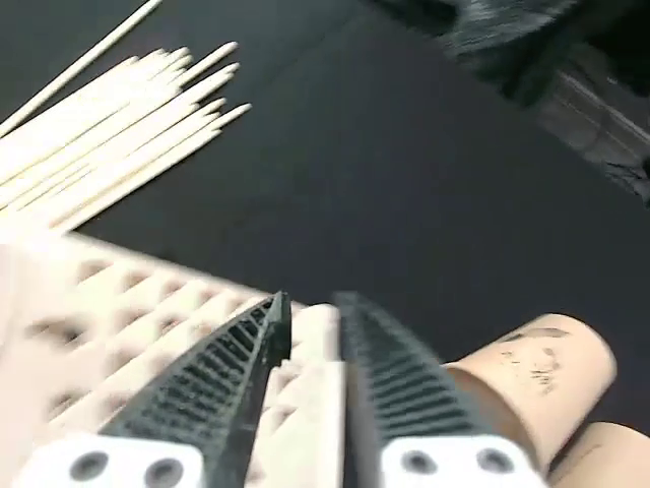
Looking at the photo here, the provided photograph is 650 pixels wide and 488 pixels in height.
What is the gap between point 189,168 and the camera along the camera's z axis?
33.0 centimetres

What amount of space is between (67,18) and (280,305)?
0.35 metres

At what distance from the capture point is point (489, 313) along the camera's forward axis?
0.32 m

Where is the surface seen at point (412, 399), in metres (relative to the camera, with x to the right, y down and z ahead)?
(0.018, 0.032, 0.090)

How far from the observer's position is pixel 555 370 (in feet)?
0.81

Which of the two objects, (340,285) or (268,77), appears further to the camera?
(268,77)

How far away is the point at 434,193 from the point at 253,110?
0.495 ft

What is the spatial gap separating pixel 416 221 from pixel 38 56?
30.8 centimetres

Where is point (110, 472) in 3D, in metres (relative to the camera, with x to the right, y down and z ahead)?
(-0.032, 0.036, 0.071)

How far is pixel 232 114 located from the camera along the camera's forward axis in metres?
0.35

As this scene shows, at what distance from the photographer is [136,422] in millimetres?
84

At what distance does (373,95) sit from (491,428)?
1.058ft

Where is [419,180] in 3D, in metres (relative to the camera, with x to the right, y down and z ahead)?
(0.076, -0.043, 0.348)

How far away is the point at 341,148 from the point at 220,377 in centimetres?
27.1

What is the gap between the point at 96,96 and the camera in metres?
0.34

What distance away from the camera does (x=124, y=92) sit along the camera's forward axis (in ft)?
1.13

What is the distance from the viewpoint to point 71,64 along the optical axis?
34.7cm

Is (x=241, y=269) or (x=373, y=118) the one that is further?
(x=373, y=118)

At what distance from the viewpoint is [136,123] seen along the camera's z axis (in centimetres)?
33.7

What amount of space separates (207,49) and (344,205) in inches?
6.62

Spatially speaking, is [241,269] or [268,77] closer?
[241,269]
